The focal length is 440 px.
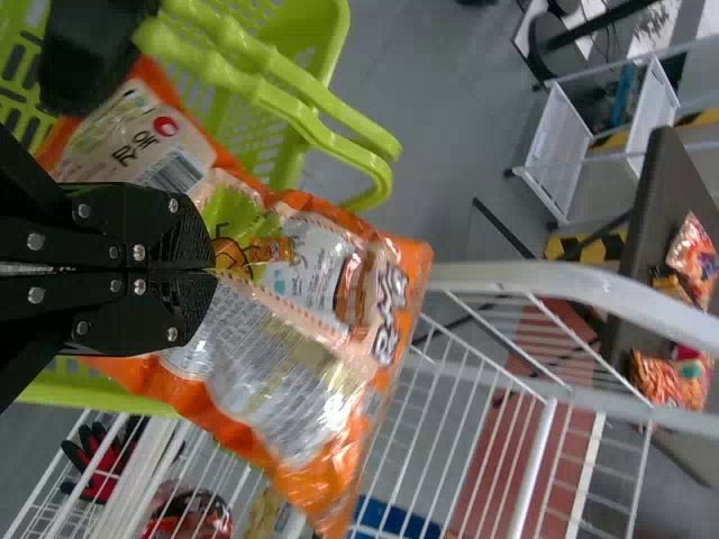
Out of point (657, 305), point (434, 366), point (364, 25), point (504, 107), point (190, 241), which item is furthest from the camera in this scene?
point (504, 107)

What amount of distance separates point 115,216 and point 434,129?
2.002 meters

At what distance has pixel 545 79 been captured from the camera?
2.466 m

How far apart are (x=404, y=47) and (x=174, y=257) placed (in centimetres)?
200.1

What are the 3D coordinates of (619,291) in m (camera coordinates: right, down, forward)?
(0.153, 0.015, 0.264)

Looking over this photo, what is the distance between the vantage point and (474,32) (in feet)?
7.047

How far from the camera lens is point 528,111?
240.0cm

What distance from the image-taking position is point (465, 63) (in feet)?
6.929

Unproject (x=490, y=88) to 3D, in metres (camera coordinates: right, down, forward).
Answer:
(0.633, -0.903, 2.219)

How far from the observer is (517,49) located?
233.6cm

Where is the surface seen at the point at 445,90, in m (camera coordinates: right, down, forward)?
(0.372, -0.816, 2.032)

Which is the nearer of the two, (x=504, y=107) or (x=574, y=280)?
(x=574, y=280)

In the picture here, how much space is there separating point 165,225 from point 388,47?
1931mm

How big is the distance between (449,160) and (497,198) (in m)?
0.365

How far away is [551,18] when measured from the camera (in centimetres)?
245.7

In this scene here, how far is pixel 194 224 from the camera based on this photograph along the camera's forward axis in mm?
153

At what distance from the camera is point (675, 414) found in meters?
0.419

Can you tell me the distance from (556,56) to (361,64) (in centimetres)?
136.4

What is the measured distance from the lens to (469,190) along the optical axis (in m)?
2.119

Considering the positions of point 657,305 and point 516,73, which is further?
point 516,73

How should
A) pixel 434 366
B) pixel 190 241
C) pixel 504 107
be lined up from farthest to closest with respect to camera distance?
pixel 504 107, pixel 434 366, pixel 190 241

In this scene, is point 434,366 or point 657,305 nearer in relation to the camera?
point 657,305
